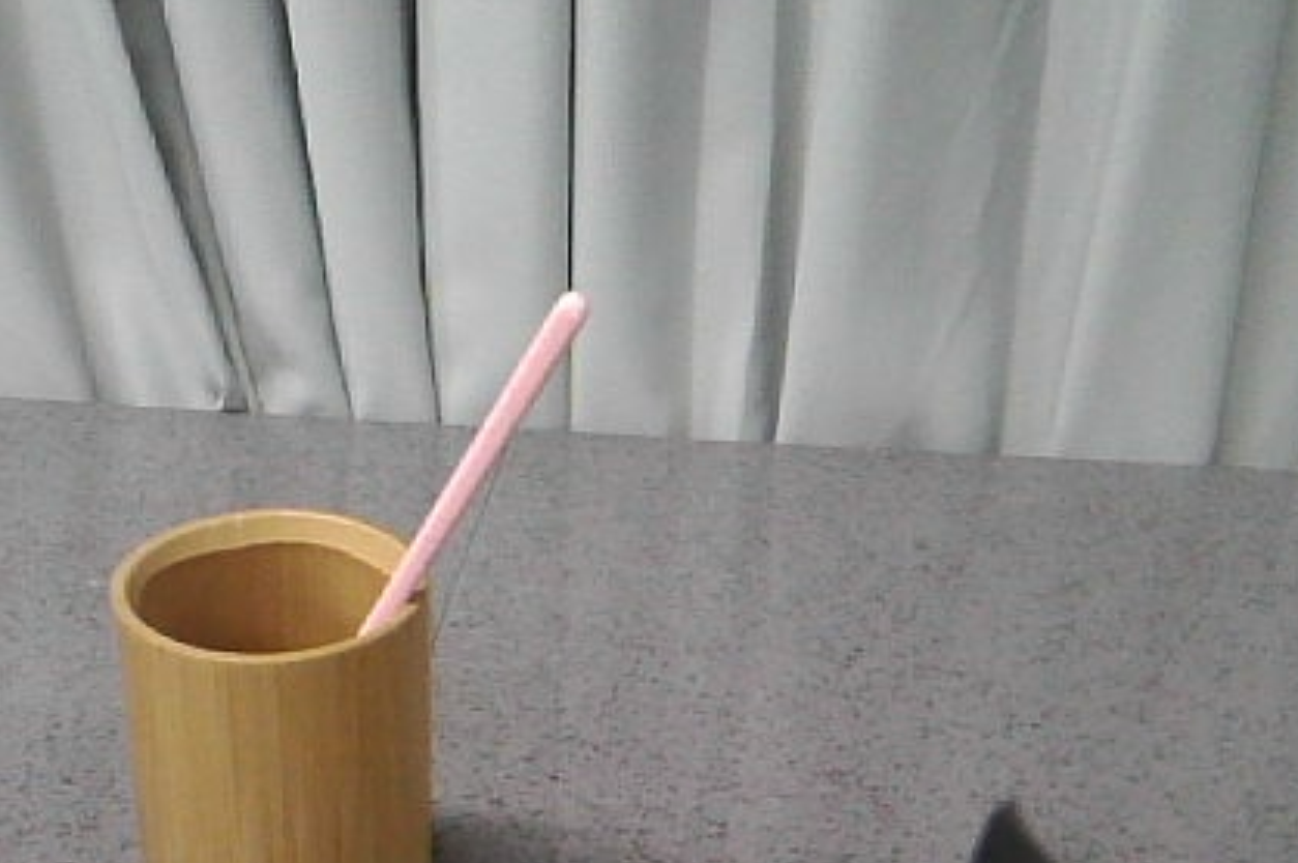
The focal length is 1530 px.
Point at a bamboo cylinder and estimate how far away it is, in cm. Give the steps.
Position in the image: (277, 724)
Edges: (139, 800), (429, 765)
Apparent size = sqrt((429 - 139)^2 + (800 - 765)^2) = 292 px
Real size ≈ 7.6 cm
Depth = focal length * real size / apparent size = 1530 * 7.6 / 292 = 39.8 cm
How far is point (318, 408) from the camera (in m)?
0.834
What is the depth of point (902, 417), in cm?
79.1
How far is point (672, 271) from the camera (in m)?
0.778
